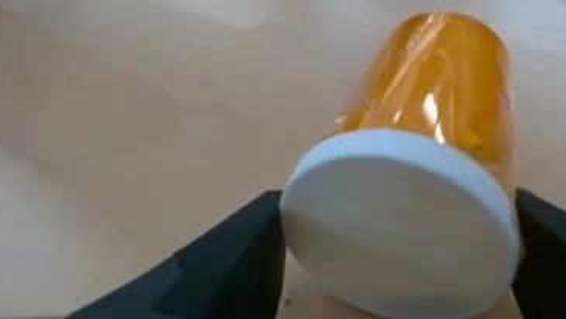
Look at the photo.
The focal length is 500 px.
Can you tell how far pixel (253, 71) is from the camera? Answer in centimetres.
Approx. 18.4 centimetres.
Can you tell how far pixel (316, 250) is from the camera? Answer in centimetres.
Approx. 9.8 centimetres.
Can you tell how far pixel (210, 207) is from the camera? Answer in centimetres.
Approx. 13.9 centimetres.
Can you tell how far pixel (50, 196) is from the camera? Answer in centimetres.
Approx. 15.1 centimetres.
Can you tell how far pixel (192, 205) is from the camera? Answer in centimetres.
Approx. 14.0 centimetres.
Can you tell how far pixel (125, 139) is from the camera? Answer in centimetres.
Approx. 16.5 centimetres.
